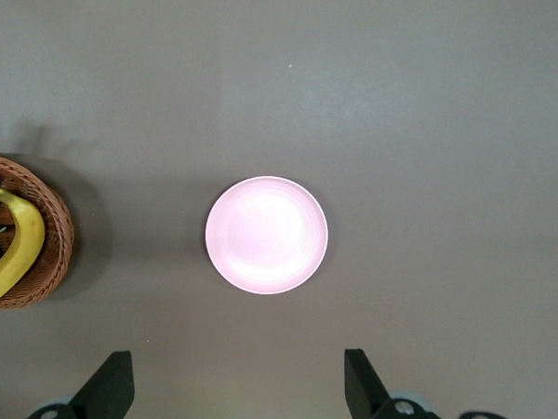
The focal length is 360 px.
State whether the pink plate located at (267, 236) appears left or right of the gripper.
right
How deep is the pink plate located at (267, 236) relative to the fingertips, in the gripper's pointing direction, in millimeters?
426
